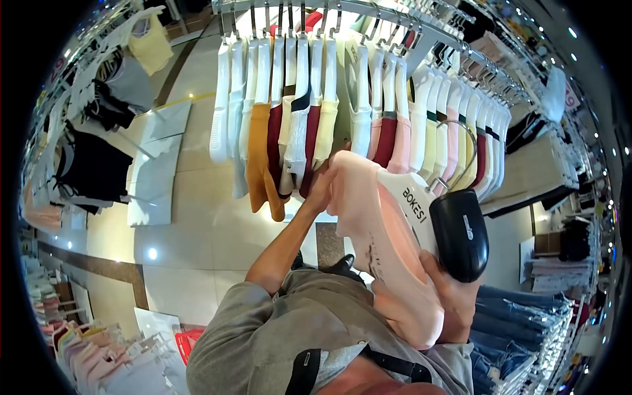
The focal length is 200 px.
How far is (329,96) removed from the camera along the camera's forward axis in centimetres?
31.3

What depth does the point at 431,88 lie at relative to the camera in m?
0.310

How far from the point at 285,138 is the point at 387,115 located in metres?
0.191

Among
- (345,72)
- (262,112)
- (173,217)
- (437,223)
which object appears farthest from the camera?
(173,217)

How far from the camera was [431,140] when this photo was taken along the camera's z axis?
1.140 ft

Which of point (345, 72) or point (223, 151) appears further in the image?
point (345, 72)

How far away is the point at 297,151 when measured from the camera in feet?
1.047

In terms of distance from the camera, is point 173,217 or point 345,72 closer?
point 345,72

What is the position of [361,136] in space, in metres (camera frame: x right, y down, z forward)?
(0.065, -0.140, 0.352)

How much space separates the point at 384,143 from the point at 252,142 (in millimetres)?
239

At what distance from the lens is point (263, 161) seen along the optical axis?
33.1 cm

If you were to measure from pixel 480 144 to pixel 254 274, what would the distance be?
0.594m

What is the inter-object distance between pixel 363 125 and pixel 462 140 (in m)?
0.237

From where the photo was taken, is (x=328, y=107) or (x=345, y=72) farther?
(x=345, y=72)

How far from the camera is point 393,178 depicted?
0.872 ft

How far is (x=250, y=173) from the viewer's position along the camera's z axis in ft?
1.141

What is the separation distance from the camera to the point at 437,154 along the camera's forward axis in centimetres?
35.7

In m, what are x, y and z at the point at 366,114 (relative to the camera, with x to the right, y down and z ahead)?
(0.072, -0.177, 0.332)

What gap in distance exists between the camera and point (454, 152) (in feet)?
1.178

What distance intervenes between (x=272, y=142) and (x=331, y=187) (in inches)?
6.45

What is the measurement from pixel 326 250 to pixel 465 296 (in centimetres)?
137.1

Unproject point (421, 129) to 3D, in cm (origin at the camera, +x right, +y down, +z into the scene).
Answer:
(18.4, -16.0, 33.6)

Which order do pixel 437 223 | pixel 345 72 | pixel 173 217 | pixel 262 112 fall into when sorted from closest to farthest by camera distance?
pixel 437 223
pixel 262 112
pixel 345 72
pixel 173 217
